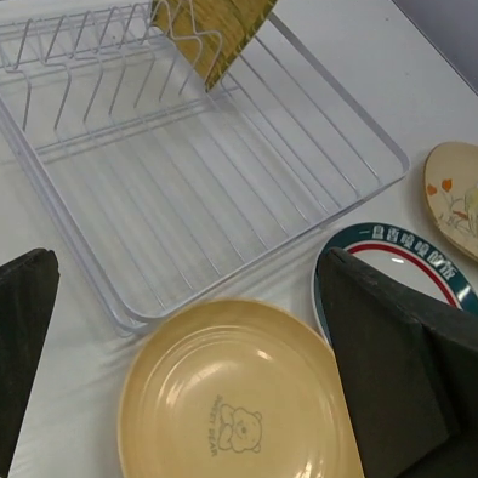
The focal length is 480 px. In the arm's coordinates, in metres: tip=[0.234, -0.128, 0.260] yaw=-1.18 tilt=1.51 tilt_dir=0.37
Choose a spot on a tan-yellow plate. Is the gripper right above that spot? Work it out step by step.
Tan-yellow plate: pixel (233, 400)
Spot straight below the gripper: (103, 415)
Offset right in the picture ≈ 0.102 m
Offset up in the picture ≈ 0.016 m
Picture right, in the arm's axes = (cos(yaw), sin(yaw)) = (cos(-1.18), sin(-1.18)) = (0.381, -0.925)
Picture up, in the arm's axes = (-sin(yaw), cos(yaw)) = (0.925, 0.381)
Move = offset right * picture right + offset up * picture up = 0.102 * (0.381, -0.925) + 0.016 * (0.925, 0.381) = (0.054, -0.088) m
New position = tip + move = (0.234, -0.128) + (0.054, -0.088) = (0.288, -0.216) m
Distance to move = sqrt(0.054^2 + (-0.088)^2) = 0.103 m
Lined up (within 0.02 m)? 0.103 >= 0.02, so no
